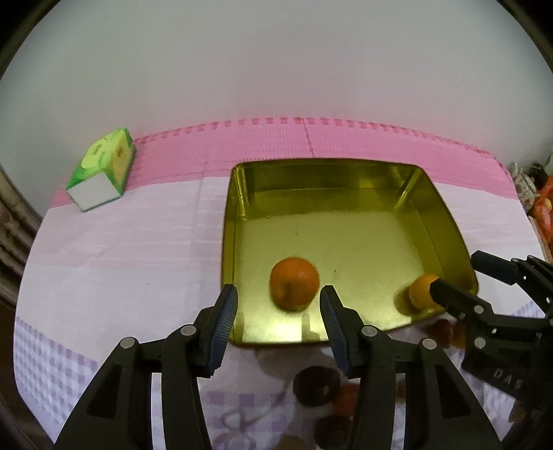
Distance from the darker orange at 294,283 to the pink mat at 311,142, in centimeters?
23.8 cm
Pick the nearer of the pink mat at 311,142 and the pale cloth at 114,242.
Going with the pale cloth.
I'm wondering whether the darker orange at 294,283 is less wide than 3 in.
yes
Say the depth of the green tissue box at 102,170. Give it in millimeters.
About 212 mm.
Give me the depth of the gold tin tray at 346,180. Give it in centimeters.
I'd say 24.0 cm.
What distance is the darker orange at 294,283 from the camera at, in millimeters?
Approximately 158 mm.
